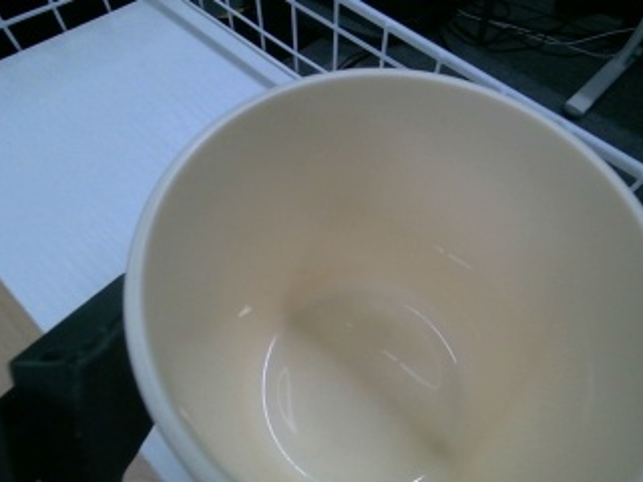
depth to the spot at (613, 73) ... 147.1 cm.
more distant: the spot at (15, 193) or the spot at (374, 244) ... The spot at (15, 193).
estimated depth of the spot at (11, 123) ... 20.0 cm.
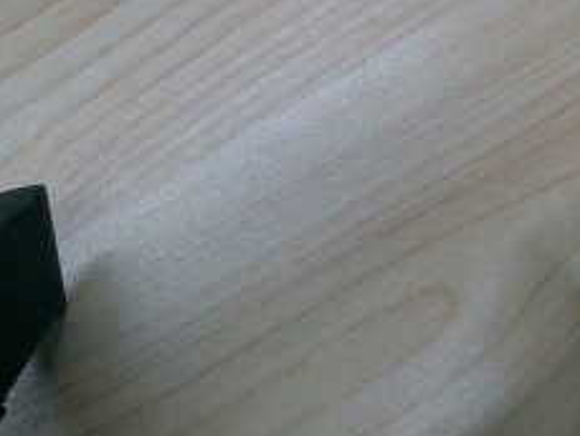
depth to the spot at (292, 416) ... 8.9 cm.
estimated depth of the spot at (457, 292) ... 9.7 cm.
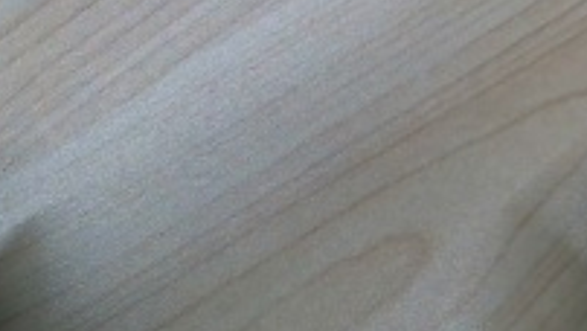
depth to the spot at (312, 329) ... 9.3 cm.
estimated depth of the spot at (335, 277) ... 9.6 cm.
